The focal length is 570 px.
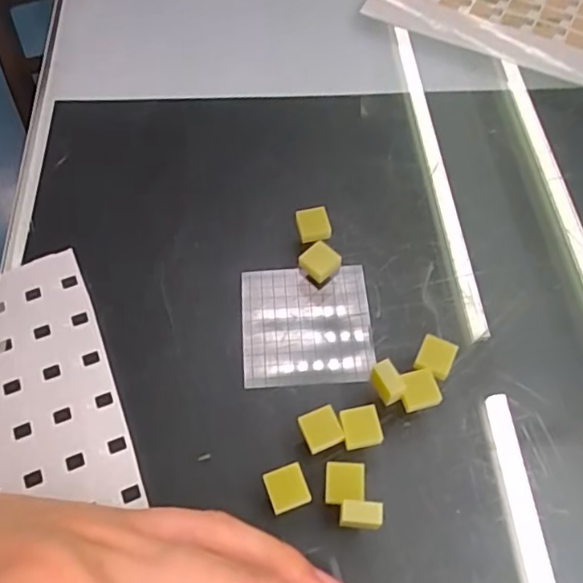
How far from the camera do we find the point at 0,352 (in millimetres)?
176

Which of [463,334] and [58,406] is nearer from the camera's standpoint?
[58,406]

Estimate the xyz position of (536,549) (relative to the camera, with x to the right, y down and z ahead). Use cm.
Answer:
(29.1, 30.6, 67.2)

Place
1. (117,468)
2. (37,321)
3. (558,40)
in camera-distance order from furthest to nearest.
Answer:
(558,40) > (37,321) > (117,468)

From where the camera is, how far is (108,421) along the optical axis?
0.164 metres

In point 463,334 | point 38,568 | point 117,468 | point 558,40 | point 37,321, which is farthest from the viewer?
point 463,334

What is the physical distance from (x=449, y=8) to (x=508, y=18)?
27 mm

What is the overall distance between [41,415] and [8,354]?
0.94 inches

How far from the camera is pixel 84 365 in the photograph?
17.3 cm

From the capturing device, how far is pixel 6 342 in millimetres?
175

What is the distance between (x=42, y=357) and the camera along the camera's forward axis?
0.173m

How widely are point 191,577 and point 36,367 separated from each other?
84 millimetres

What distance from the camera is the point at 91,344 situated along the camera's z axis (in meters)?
0.175

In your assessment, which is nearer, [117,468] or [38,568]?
[38,568]

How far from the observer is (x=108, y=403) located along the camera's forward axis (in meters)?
0.167

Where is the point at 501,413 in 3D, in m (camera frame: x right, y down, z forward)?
(0.300, 0.174, 0.810)

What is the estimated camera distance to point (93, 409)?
16.6 centimetres

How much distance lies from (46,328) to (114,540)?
8.0 centimetres

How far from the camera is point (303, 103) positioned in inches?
9.47

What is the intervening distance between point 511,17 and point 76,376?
235 mm

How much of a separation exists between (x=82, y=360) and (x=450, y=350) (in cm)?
11.2

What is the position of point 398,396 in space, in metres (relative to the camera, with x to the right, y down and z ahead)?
(0.031, 0.030, 0.163)

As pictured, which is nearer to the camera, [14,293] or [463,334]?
[14,293]
